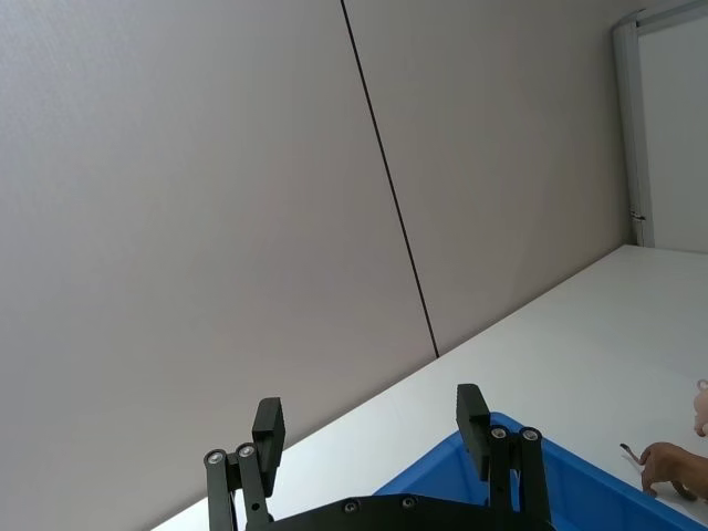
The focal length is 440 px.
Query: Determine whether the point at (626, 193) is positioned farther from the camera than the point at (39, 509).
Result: yes
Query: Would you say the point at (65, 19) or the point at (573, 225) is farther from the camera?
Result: the point at (573, 225)
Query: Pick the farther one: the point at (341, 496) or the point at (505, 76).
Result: the point at (505, 76)
